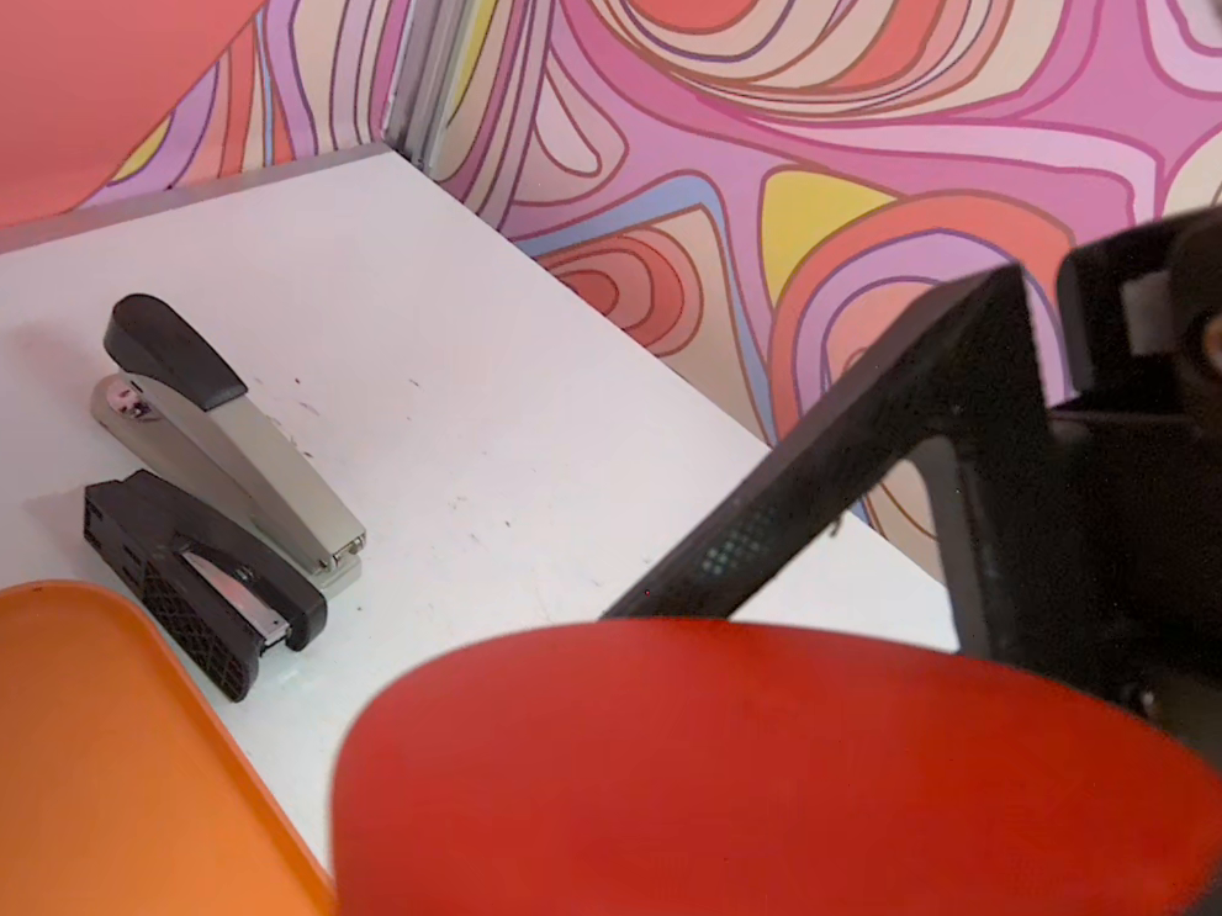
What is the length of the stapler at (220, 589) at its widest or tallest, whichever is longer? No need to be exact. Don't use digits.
Ten centimetres
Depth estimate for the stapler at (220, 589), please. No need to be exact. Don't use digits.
Thirty-five centimetres
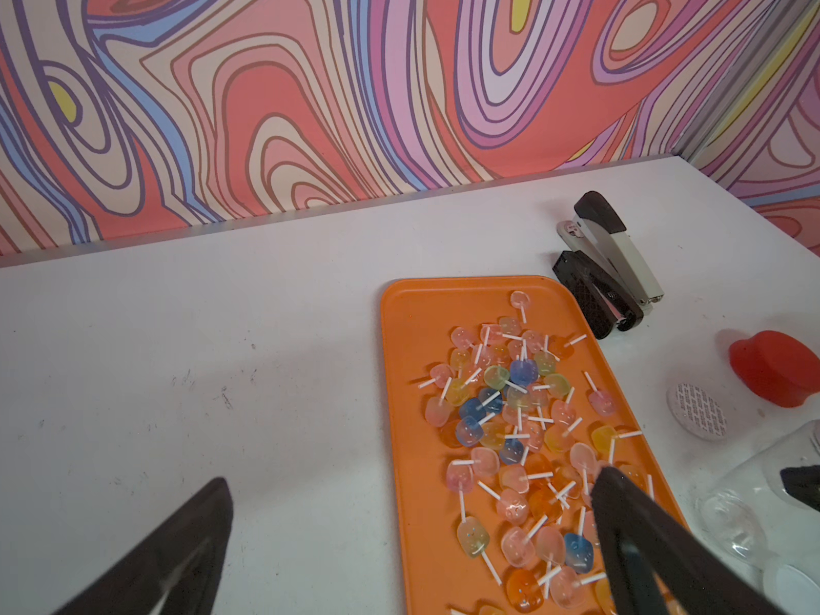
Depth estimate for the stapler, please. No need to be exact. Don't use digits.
Forty centimetres
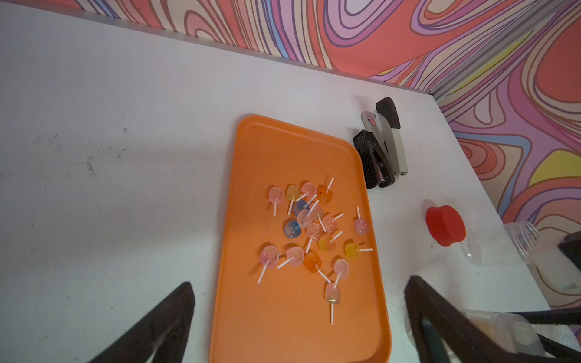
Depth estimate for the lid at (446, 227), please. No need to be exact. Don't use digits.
Thirty-eight centimetres
